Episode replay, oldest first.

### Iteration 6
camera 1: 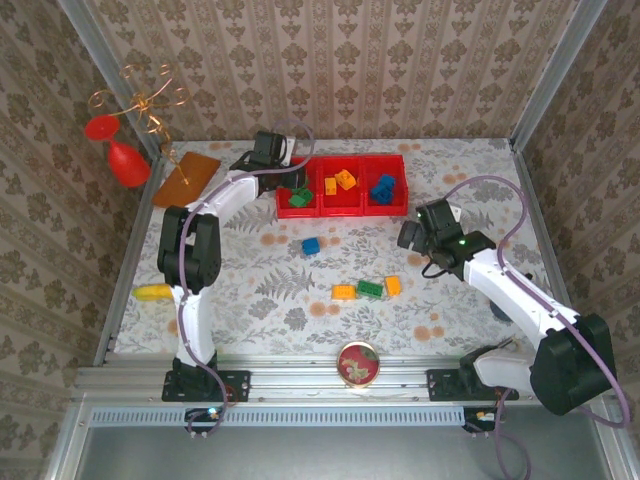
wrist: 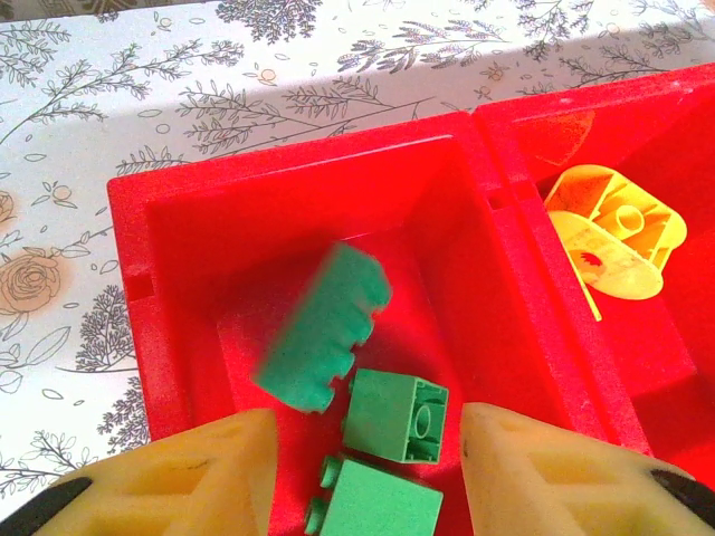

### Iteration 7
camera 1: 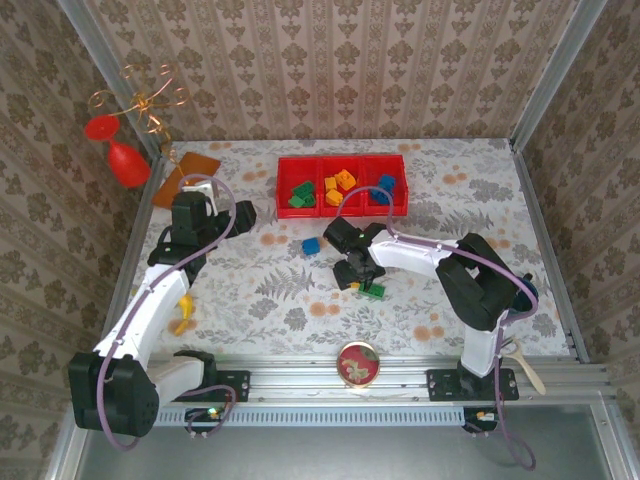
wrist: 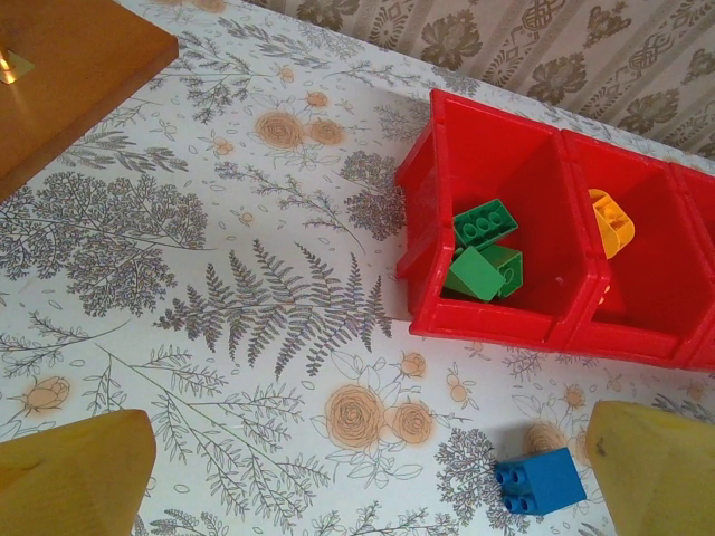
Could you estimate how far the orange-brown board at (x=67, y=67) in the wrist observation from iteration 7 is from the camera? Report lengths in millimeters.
It's roughly 310 mm from the lens.

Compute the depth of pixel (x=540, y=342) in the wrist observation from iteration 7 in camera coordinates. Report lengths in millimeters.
317 mm, roughly.

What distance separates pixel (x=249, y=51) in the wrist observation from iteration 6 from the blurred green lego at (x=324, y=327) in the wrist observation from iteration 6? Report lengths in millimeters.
roughly 170 mm

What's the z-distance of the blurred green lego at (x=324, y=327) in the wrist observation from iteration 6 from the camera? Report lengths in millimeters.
I'd estimate 159 mm.

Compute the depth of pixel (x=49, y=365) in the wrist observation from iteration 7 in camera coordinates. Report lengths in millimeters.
Pixel (x=49, y=365) in the wrist observation from iteration 7 sits about 241 mm away.

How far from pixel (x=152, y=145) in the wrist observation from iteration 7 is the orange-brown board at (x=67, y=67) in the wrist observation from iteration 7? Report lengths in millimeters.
Around 78 mm.

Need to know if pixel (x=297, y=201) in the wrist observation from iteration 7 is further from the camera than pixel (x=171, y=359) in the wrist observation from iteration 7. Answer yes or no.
Yes

